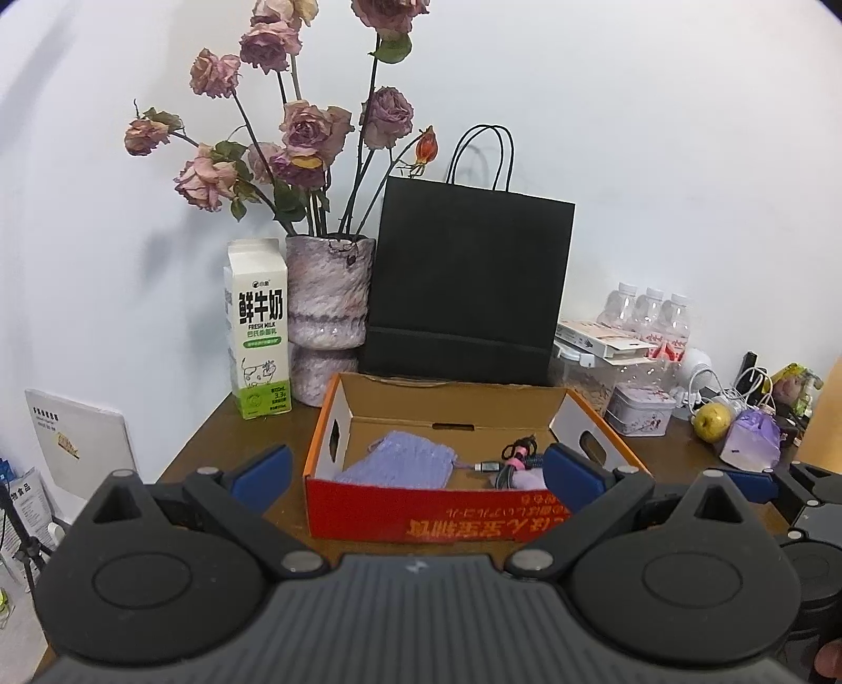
For the black paper bag @ (469, 264), the width is 24.9 cm.
The distance from the camera to the milk carton @ (256, 271) comes out to 44.1 cm.
Along the camera's viewing axis, the red cardboard box @ (474, 419) is 53.5 cm out.
As for the black paper bag @ (469, 264) and the lilac woven drawstring pouch @ (408, 461), the farther away is the black paper bag.
